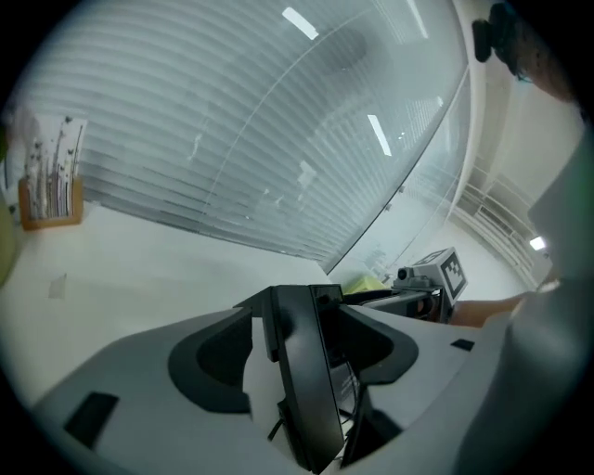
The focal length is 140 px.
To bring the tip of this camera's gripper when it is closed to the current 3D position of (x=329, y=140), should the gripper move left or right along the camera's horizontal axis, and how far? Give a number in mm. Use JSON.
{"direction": "right", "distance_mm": 65}

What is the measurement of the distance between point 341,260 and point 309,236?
248 millimetres

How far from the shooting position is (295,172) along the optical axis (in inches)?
11.31

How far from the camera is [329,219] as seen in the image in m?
0.426

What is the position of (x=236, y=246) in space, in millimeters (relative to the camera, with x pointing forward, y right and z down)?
(281, -128, 14)

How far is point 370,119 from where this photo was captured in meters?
0.266

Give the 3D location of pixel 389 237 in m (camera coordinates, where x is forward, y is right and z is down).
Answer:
(0.727, 0.536, -0.015)

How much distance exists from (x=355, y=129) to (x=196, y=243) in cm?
42.2

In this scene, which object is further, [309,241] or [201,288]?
[309,241]

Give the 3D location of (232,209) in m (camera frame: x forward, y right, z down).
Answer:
(0.273, -0.134, -0.064)

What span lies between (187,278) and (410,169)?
0.770 metres

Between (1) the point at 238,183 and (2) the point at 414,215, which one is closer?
(1) the point at 238,183

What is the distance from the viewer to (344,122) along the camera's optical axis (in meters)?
0.254

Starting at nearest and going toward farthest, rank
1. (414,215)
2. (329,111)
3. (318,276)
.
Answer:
(329,111), (318,276), (414,215)

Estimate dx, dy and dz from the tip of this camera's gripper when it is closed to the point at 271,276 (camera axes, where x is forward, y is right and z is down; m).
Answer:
(0.176, -0.062, 0.023)

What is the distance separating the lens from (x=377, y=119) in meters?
0.271

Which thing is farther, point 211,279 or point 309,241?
point 309,241

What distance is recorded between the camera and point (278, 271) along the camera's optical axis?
12.34 inches

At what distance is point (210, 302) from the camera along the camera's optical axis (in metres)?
0.166

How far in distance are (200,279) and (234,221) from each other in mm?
150

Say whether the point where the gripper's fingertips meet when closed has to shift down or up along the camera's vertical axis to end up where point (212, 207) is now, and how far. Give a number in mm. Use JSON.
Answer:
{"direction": "up", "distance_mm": 117}

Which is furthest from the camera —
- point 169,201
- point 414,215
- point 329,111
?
point 414,215

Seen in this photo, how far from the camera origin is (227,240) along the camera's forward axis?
311 mm

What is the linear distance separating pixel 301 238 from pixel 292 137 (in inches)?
10.63

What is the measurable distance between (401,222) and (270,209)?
0.757 meters

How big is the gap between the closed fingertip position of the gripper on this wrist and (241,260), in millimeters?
195

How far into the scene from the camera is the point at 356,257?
0.658 metres
